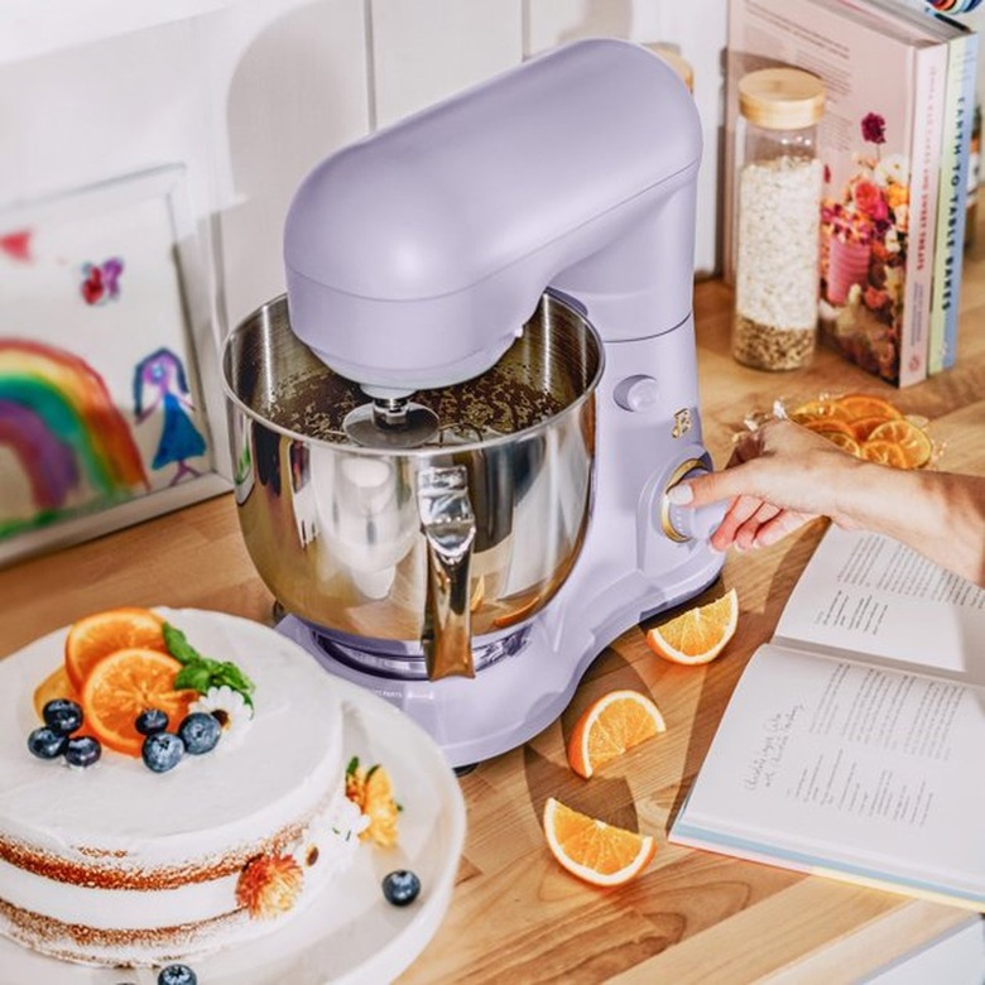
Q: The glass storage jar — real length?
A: ~0.20 m.
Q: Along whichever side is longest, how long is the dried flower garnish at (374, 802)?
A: ~0.05 m.
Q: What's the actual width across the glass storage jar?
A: ~0.06 m.
